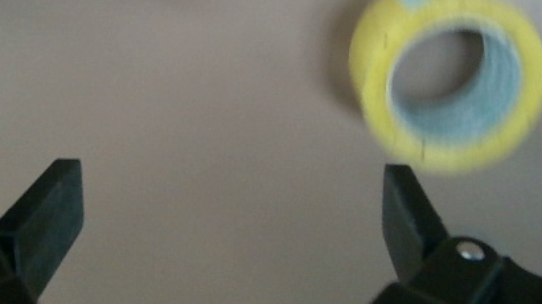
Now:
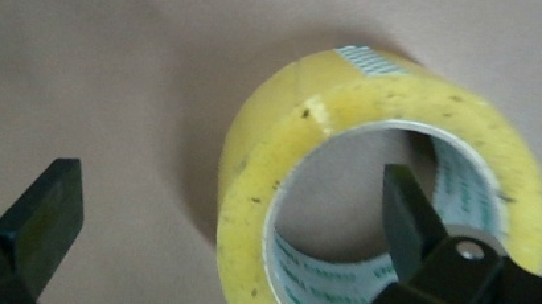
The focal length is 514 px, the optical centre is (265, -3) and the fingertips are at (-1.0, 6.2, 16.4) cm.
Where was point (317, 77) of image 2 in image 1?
[386, 14]
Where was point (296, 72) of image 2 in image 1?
[375, 16]
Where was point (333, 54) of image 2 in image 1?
out of view
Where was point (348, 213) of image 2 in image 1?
[436, 71]
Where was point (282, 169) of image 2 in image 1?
[385, 69]
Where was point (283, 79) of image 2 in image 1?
[369, 22]
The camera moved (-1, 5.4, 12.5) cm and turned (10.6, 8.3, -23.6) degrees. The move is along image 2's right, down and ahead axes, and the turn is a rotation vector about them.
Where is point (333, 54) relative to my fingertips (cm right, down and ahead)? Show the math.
Same point in image 1: out of view, so can't triangulate
Depth by eye ≈ 19.1 cm
Right of the camera = (x - centre x) × depth / focal length = (333 - 265) × 19.1 / 514 = 2.5 cm
Down from the camera = (y - centre y) × depth / focal length = (54 - (-3)) × 19.1 / 514 = 2.1 cm
From the fingertips = (right, down, depth) - fingertips = (2.5, 2.1, 19.1) - (-1.0, 6.2, 16.4) = (3.5, -4.1, 2.7) cm
Is that point where the fingertips would close? no
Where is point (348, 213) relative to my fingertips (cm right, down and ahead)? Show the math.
Same point in image 1: (436, 71)
Lens distortion: small
With the camera's turn undone = (436, 71) rotated by (-10.6, -8.3, 23.6) degrees = (302, 215)
Shift in x = 302 - 348 = -46 px
Pixels from centre = 302 - 265 = 37 px
Depth = (focal length × move right - pixels from centre × move ahead) / shift = (514 × (-1) - 37 × 12.5) / (-46) = (-514 - 462.5) / (-46) = -976.5 / (-46) = 21.2 cm
Right of the camera = (x - centre x) × depth / focal length = (348 - 265) × 21.2 / 514 = 3.4 cm
Down from the camera = (y - centre y) × depth / focal length = (213 - (-3)) × 21.2 / 514 = 8.9 cm
From the fingertips = (right, down, depth) - fingertips = (3.4, 8.9, 21.2) - (-1.0, 6.2, 16.4) = (4.4, 2.7, 4.8) cm
Is that point where the fingertips would close? no
